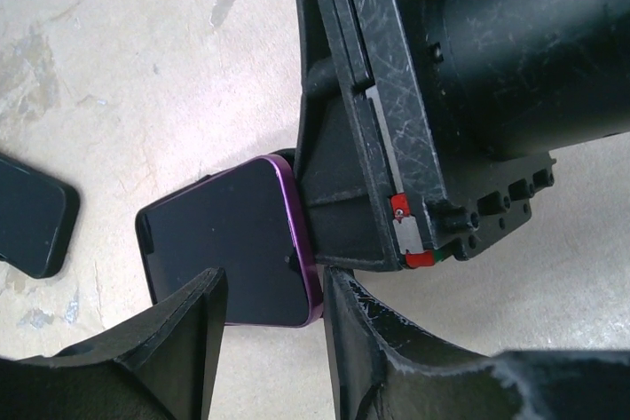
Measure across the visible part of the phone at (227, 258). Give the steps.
Physical span: about 7.1 cm
Endpoints: (208, 175), (243, 324)
Span in pixels = sqrt((243 - 208)^2 + (324 - 175)^2) = 153 px
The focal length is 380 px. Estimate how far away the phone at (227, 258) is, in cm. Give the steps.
Distance = focal length * physical span / span in pixels = 380 * 7.1 / 153 = 17.6 cm
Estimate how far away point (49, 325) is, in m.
0.295
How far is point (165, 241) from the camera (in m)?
0.218
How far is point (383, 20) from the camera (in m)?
0.084
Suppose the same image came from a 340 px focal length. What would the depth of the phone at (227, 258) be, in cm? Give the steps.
Distance = focal length * physical span / span in pixels = 340 * 7.1 / 153 = 15.8 cm
